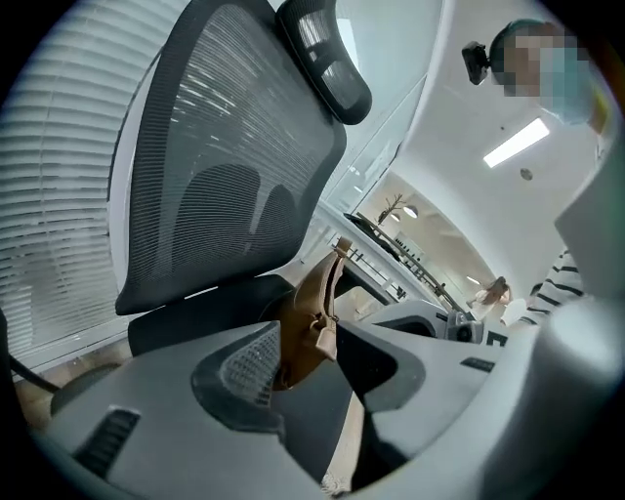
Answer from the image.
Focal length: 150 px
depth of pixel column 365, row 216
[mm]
About 3445 mm
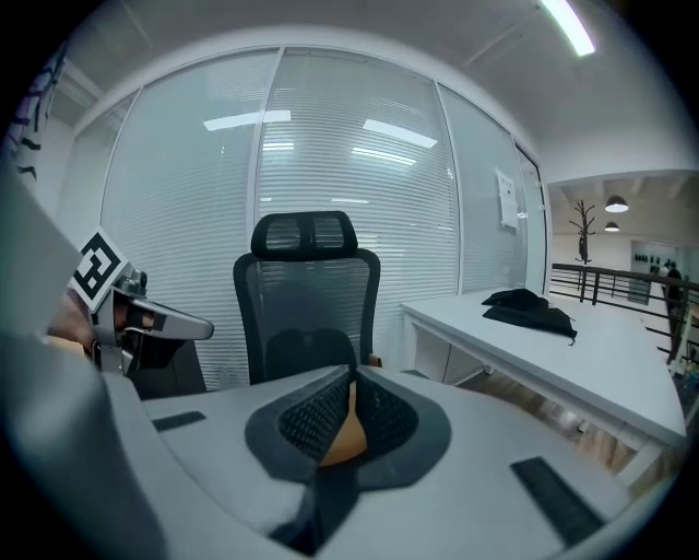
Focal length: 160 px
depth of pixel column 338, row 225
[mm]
About 556 mm
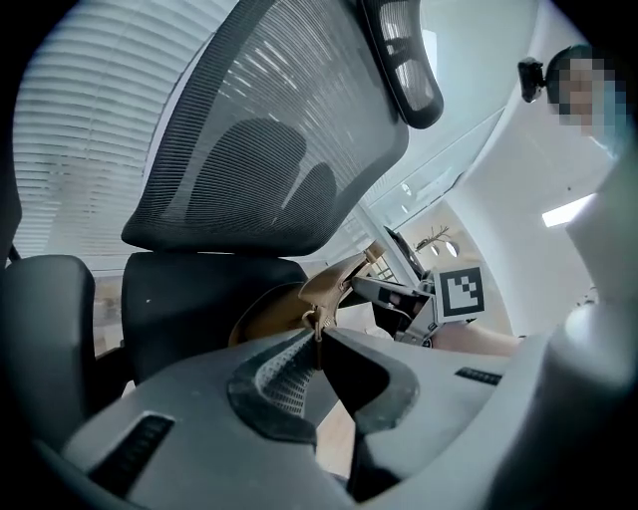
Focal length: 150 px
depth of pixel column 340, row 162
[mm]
About 297 mm
